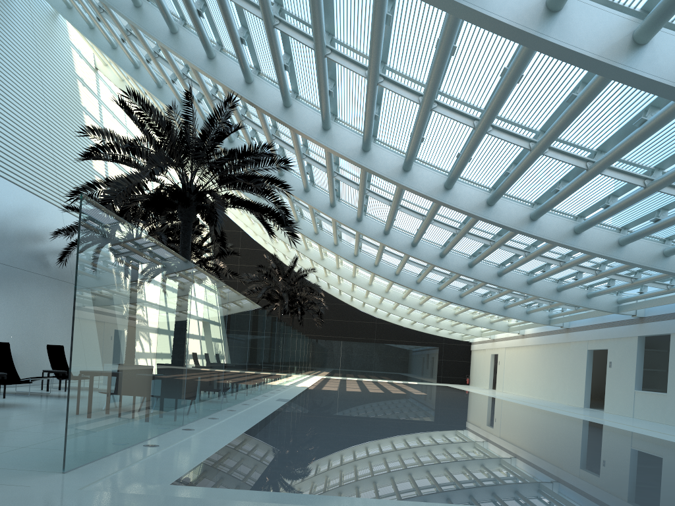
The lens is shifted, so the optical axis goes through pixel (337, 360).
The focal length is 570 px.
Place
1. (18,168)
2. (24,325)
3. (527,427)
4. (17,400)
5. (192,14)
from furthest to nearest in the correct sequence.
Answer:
(18,168) > (24,325) > (527,427) > (17,400) > (192,14)

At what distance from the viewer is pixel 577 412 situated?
769 inches

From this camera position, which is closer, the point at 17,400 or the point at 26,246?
the point at 17,400

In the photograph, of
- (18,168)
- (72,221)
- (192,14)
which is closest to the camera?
(192,14)

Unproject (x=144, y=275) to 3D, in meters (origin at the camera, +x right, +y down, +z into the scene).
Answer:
(-2.41, -1.06, 7.15)

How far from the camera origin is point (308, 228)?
2433 centimetres

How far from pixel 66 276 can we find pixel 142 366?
13.4 meters

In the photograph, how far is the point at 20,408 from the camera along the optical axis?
10.4 meters

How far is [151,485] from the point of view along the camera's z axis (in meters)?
5.30

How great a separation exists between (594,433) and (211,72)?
11.5 metres

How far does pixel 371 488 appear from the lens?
5.82 metres

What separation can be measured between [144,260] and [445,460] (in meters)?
4.74

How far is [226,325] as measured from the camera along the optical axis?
1217 centimetres

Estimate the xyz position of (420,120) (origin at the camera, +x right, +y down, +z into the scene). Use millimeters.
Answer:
(1392, -3992, 9594)

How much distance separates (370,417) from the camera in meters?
13.3

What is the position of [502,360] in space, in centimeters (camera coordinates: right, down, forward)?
(981, 5, 3415)

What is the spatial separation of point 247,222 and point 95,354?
32029mm

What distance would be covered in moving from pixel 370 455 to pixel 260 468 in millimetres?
1930

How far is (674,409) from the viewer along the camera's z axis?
1614 cm

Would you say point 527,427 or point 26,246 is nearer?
point 527,427

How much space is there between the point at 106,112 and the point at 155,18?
14.5 m

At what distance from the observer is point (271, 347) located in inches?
779

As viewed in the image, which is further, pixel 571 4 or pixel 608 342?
pixel 608 342
